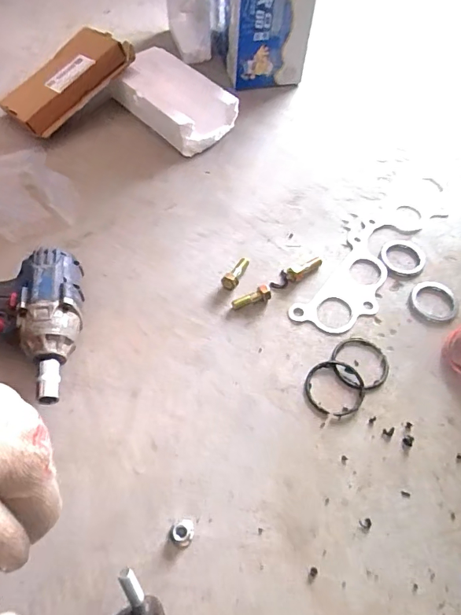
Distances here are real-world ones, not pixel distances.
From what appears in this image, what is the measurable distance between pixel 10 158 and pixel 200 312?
1.277 feet

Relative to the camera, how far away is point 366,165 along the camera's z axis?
0.669 meters

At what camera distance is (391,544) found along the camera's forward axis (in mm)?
391

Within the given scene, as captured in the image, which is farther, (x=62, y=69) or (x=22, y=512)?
(x=62, y=69)

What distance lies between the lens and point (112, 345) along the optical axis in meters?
0.495

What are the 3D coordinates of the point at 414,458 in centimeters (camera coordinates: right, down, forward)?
(17.9, 14.7, 43.3)

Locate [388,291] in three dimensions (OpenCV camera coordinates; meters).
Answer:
(0.193, -0.020, 0.545)

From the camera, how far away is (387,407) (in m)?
0.460

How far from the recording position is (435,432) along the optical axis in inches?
17.59

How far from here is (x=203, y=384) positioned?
0.466m

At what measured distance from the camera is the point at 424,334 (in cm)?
51.4

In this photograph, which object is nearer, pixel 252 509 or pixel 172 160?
pixel 252 509

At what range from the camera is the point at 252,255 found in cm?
57.2

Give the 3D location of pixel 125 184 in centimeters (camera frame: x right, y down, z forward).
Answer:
(-15.4, -18.1, 65.4)

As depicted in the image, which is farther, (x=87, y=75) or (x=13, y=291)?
(x=87, y=75)

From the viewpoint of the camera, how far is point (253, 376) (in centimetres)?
47.5

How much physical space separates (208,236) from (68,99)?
1.093 ft

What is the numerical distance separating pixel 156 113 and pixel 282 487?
0.558m

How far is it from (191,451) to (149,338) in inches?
5.40

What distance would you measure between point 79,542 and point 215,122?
58.1cm

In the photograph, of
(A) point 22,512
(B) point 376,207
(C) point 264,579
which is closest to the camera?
(A) point 22,512

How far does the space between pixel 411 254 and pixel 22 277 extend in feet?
1.549

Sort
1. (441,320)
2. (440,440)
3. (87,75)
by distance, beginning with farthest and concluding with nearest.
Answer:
(87,75) > (441,320) > (440,440)
